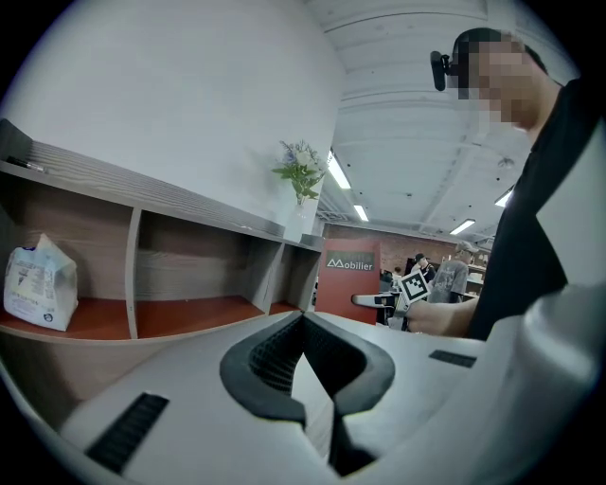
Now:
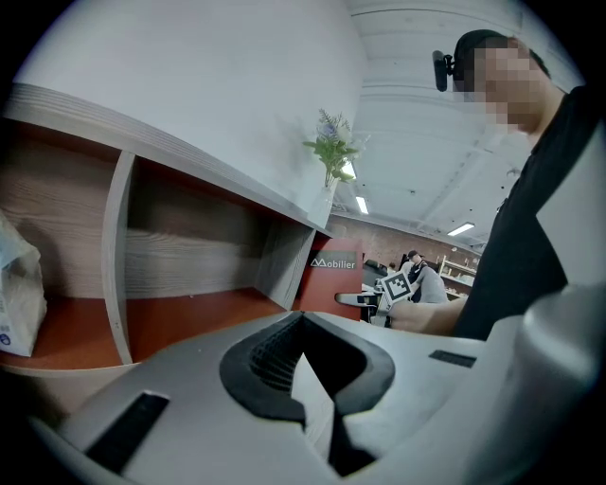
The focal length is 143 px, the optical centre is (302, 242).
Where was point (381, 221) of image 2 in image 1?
[382, 227]
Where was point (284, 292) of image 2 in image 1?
[262, 298]
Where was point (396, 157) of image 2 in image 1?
[387, 163]
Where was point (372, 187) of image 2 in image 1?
[369, 194]
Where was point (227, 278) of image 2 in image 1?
[216, 287]
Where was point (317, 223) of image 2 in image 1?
[289, 238]
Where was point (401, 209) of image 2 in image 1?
[400, 213]
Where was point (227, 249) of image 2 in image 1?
[215, 263]
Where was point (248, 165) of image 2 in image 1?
[227, 195]
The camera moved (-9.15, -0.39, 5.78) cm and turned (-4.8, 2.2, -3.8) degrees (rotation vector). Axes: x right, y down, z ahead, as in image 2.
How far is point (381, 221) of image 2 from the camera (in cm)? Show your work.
In image 1: (382, 227)
Lens distortion: too large to triangulate
Depth by eye ≈ 465.9 cm
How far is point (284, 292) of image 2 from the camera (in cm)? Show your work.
In image 1: (262, 298)
Lens distortion: small
Corrected for the turn = (262, 298) rotated by (4.8, -2.2, 3.8) degrees = (254, 282)
Parallax in x = 254 − 284 = -30 px
Pixels from centre = 254 − 302 = -48 px
Depth = (focal length × move right − pixels from centre × move ahead) ÷ parallax = (143 × (-9.15) − (-48) × 5.78) ÷ (-30) = (-1308.45 − (-277.44)) ÷ (-30) = -1031.01 ÷ (-30) = 34.4 cm
